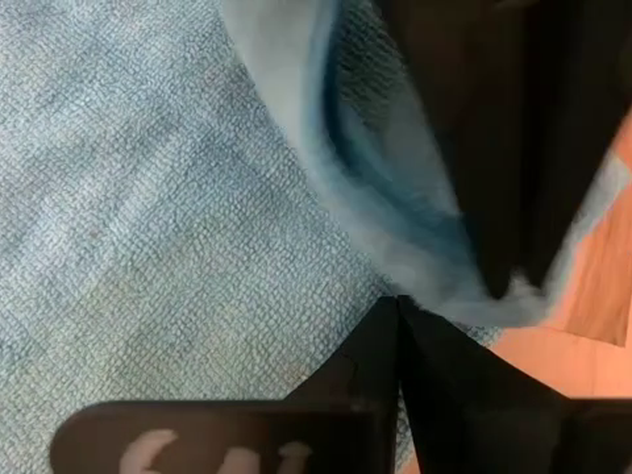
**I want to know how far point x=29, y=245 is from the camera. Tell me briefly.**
That's 128 mm.

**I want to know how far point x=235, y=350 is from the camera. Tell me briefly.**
That's 114 mm.

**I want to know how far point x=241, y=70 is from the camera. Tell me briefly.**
That's 136 mm.

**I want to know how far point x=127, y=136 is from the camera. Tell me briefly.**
That's 134 mm.

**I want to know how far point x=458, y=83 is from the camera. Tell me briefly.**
That's 61 mm.

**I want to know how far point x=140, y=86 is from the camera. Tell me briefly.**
That's 139 mm.

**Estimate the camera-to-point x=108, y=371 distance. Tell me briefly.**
It's about 116 mm away.

